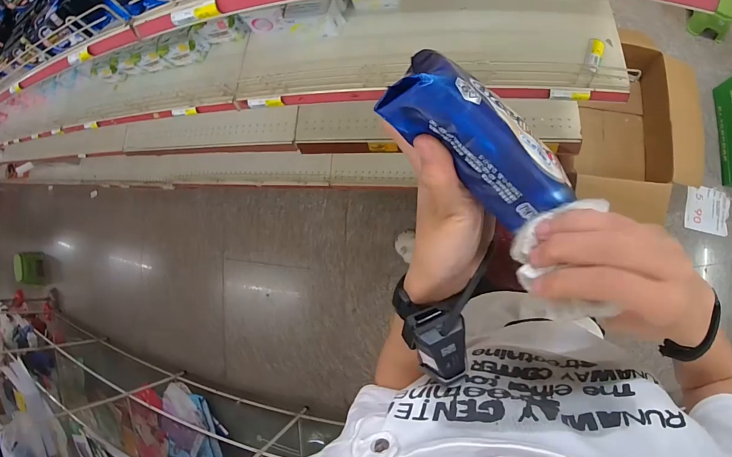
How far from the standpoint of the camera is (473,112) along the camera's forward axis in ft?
0.560

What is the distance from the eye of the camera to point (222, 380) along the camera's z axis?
1.615 metres

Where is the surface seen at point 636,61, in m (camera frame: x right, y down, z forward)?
(1.118, -0.669, 1.119)

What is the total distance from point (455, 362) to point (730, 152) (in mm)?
1733

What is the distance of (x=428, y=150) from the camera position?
0.619 ft

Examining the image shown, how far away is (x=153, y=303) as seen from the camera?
166.6cm

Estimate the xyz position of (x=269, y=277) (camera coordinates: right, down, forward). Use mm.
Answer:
(-417, 218, 1554)

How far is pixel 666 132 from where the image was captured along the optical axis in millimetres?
991

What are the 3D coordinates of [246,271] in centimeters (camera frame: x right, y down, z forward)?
(-53.2, 20.0, 158.1)

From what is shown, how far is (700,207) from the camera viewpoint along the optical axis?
3.665 feet

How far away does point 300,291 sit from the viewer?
1515mm

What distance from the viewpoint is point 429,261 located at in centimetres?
23.9

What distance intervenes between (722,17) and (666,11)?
316 millimetres

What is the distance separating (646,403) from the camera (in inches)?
7.82
